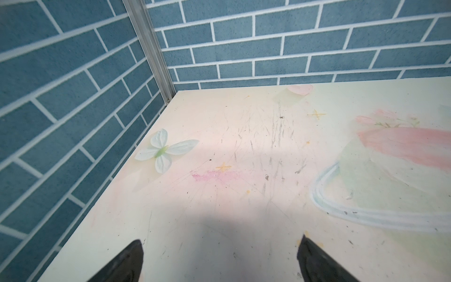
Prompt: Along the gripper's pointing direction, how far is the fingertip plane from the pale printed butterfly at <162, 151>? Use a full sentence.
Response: Measured along the approach axis, the fingertips are short of the pale printed butterfly at <162, 151> by 7.4 inches.

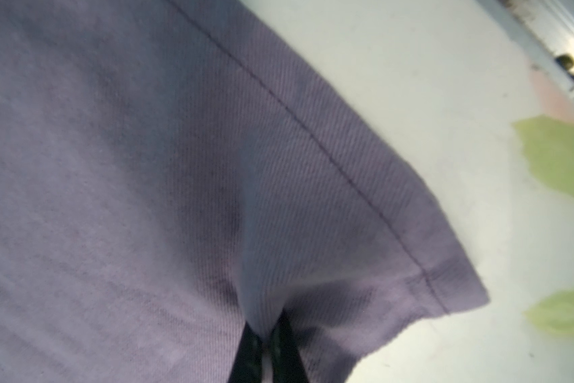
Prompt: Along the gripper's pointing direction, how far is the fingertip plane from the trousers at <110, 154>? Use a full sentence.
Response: Measured along the approach axis, the fingertips are short of the trousers at <110, 154> by 1.0 inches.

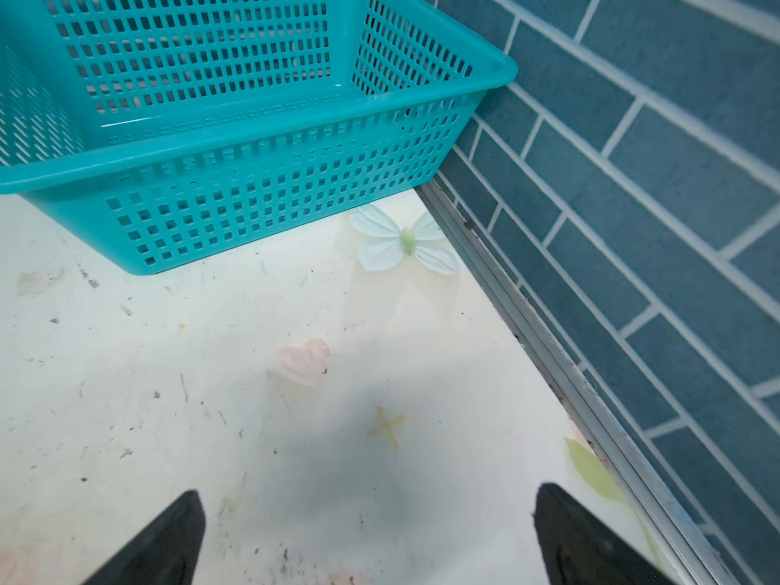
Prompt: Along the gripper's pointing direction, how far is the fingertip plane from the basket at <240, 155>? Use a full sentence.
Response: Measured along the approach axis, the fingertips are short of the basket at <240, 155> by 5.7 inches.

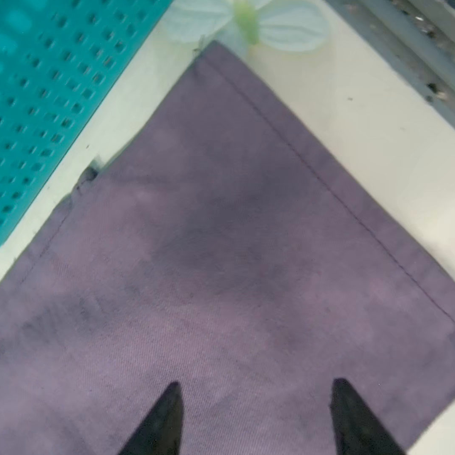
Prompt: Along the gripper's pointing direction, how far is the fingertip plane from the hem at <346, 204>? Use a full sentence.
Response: Measured along the approach axis, the fingertips are short of the hem at <346, 204> by 3.4 inches.

